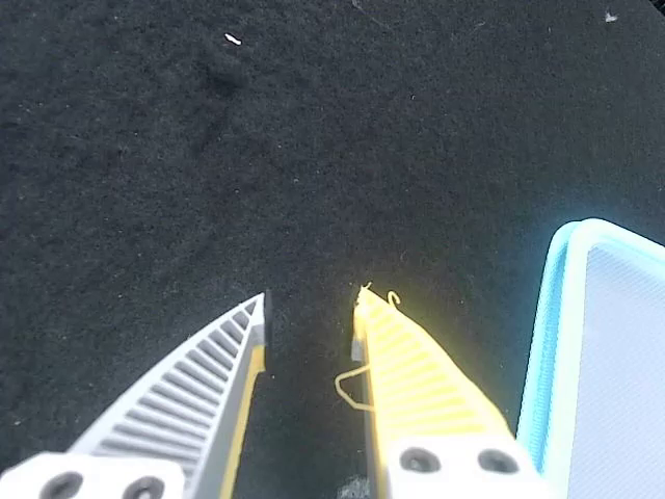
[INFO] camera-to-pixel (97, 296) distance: 16 cm
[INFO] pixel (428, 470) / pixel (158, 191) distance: 14 cm
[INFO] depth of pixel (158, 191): 17 cm
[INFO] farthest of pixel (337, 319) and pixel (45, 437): pixel (337, 319)
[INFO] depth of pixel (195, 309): 17 cm
